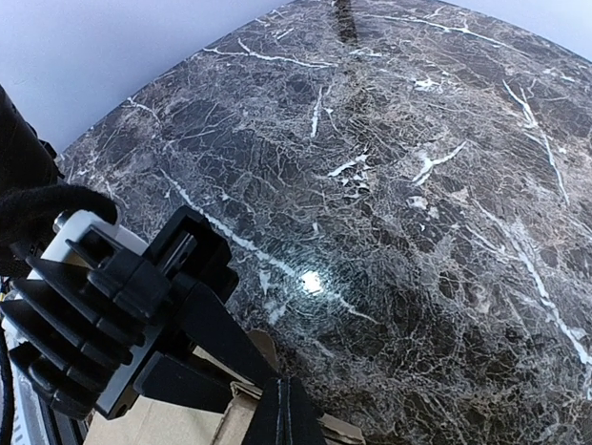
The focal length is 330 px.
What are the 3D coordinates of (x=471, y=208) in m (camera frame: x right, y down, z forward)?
(0.134, -0.011, 0.225)

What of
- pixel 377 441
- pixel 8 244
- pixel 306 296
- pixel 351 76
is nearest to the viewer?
pixel 8 244

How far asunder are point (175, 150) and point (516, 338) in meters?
0.374

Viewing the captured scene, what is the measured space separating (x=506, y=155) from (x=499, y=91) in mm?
98

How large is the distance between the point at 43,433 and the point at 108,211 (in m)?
0.298

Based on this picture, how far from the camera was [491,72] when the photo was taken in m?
0.304

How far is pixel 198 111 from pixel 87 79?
0.273 meters

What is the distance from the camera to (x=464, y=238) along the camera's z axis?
214 millimetres

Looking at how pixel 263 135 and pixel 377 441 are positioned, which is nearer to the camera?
pixel 377 441

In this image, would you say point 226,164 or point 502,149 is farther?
point 226,164

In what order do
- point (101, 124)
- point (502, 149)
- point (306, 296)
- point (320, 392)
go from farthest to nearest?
point (101, 124) → point (502, 149) → point (306, 296) → point (320, 392)

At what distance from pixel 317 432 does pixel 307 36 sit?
0.499 m

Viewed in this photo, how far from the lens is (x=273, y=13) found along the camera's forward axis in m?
0.537

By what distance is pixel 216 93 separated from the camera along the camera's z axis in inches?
16.03

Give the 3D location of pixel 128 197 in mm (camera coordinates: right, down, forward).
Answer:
(-190, -29, 336)

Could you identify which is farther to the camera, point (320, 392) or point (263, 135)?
point (263, 135)

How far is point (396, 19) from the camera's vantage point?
0.416m

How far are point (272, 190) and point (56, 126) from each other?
484 mm

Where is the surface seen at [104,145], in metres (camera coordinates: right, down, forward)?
(-0.287, -0.117, 0.424)

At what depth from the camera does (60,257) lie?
58 millimetres

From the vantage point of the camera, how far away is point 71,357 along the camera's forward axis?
0.041m

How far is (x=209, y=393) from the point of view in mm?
112

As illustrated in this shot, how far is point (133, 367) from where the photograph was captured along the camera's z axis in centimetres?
10.5
